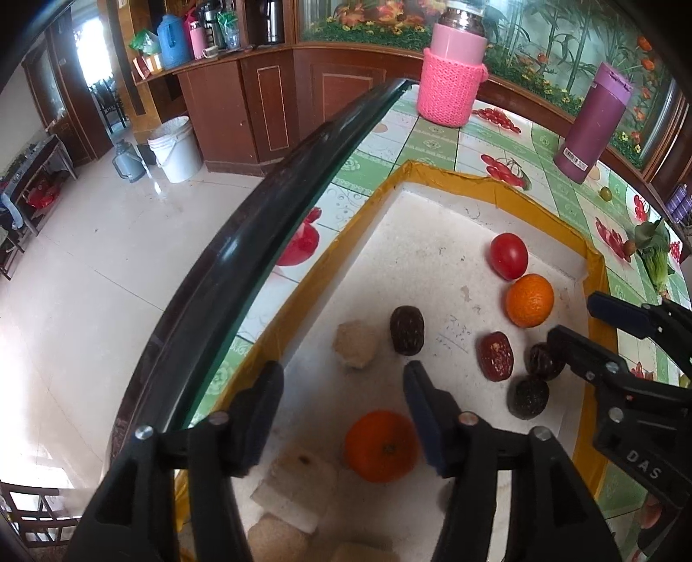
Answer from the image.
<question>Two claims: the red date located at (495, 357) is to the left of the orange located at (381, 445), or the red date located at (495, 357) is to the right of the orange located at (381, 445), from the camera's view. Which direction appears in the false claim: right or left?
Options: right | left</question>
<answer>left</answer>
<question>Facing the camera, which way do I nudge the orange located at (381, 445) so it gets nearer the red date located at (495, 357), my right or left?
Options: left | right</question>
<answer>left</answer>
